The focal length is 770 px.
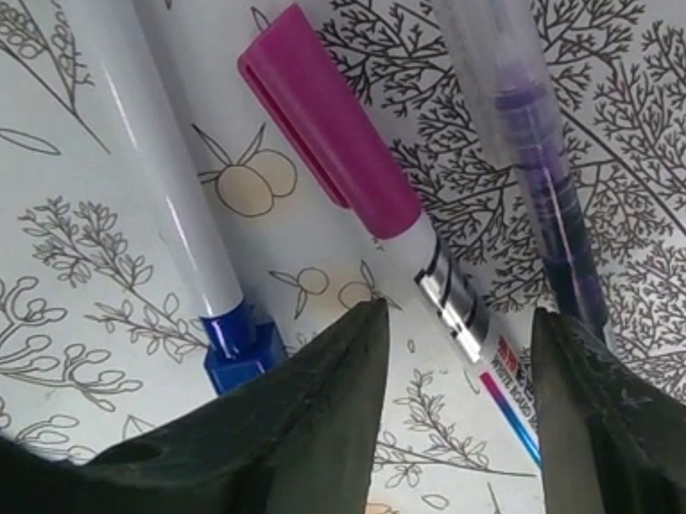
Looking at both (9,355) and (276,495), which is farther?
(9,355)

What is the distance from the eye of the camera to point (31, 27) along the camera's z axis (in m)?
0.129

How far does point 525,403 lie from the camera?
0.157 metres

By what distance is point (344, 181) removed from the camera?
13.1 cm

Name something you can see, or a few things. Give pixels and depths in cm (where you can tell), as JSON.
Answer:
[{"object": "clear cap", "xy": [516, 97]}, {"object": "magenta cap", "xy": [326, 144], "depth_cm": 12.7}, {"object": "blue-capped white pen", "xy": [140, 151], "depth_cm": 13.1}]

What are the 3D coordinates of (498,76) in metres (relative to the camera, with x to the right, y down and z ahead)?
(0.026, -0.030, 0.127)

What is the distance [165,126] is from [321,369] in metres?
0.050

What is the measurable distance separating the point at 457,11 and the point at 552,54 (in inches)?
0.75

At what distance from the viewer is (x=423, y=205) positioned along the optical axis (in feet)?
0.470

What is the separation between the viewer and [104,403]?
17.0 cm

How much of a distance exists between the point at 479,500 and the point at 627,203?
0.085m

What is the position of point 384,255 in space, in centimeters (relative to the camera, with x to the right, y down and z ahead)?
(0.9, 0.0, 15.0)

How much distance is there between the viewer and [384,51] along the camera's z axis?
0.128 metres

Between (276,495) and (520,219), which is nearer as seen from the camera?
(276,495)

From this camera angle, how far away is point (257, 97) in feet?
0.438

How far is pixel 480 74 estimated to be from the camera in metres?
0.127

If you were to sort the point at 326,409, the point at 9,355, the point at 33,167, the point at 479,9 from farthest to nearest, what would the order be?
1. the point at 9,355
2. the point at 33,167
3. the point at 479,9
4. the point at 326,409

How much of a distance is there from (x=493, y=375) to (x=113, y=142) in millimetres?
82
